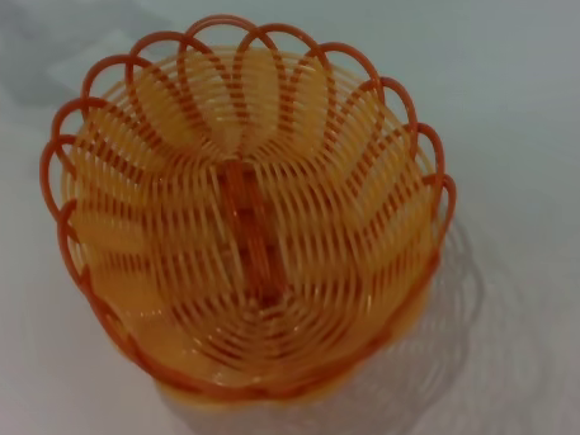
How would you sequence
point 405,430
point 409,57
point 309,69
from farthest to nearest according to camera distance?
point 409,57
point 309,69
point 405,430

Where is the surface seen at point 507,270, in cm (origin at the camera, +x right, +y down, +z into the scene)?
(8.7, 2.1, 31.0)

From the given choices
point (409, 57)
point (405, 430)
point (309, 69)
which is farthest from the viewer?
point (409, 57)

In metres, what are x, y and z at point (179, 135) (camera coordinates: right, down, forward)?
(-0.049, -0.037, 0.338)

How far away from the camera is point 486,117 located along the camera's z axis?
14.81 inches

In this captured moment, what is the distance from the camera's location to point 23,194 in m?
0.349

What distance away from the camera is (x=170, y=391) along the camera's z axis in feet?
0.905

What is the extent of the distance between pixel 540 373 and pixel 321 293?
0.082 metres

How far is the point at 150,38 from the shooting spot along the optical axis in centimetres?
41.9

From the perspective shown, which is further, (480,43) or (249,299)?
(480,43)

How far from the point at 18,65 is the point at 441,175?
23.9cm

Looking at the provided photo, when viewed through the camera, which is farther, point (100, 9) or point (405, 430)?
point (100, 9)

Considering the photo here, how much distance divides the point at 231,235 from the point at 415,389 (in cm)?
9.4

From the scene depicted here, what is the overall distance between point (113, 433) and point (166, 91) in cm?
14.5

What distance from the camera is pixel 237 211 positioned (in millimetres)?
318

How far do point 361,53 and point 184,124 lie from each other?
0.122 m

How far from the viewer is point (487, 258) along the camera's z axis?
0.314 meters

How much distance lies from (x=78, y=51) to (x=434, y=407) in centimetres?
28.1

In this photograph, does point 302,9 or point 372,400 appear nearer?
point 372,400

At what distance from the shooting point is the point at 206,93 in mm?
339

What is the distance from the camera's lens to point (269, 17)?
44.7 centimetres

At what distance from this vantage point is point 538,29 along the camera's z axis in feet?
1.405

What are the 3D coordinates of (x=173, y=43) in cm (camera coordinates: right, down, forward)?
(-6.6, -9.8, 42.8)
